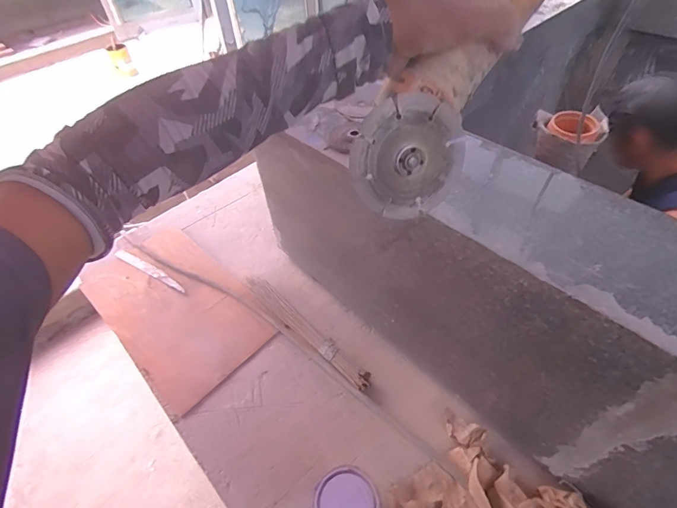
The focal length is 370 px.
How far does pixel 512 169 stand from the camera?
558 millimetres

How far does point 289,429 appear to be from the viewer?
75.1cm

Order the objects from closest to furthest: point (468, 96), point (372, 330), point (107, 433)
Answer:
point (468, 96)
point (372, 330)
point (107, 433)

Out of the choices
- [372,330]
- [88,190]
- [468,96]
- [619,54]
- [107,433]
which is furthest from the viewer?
[107,433]

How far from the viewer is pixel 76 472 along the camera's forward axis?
4.870ft

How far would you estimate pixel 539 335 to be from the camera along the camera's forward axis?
1.554ft

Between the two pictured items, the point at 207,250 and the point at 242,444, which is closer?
the point at 242,444

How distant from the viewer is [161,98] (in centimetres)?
26.7

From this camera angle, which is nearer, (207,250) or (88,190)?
(88,190)

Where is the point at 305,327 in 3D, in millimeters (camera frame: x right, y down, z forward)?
(-79, 180, 913)

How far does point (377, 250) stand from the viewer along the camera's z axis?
2.142 feet

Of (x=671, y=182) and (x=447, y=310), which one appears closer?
(x=447, y=310)

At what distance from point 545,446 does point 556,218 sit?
0.400 meters

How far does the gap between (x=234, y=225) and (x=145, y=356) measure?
1.494 feet

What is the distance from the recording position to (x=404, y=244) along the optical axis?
0.577 metres

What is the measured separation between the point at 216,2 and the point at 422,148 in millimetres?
2526

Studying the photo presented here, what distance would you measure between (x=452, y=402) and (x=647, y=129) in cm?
94.3

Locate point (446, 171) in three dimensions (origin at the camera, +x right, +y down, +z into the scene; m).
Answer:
(0.097, -0.074, 0.337)

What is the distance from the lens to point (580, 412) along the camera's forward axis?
50.7 cm

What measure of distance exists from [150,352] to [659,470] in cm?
94.2

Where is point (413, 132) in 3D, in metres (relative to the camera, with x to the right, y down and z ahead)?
(0.063, -0.102, 0.314)

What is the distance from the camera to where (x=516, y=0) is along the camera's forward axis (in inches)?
12.20

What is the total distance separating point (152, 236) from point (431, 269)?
944 mm
